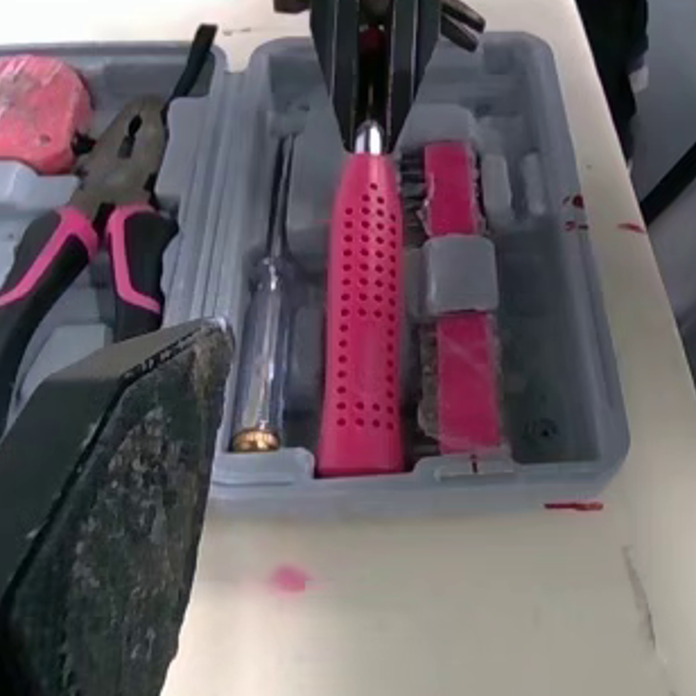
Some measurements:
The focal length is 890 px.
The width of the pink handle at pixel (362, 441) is 21 millimeters.
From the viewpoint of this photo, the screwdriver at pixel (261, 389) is 249 millimeters away.
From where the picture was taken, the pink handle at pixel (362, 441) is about 234 millimeters away.
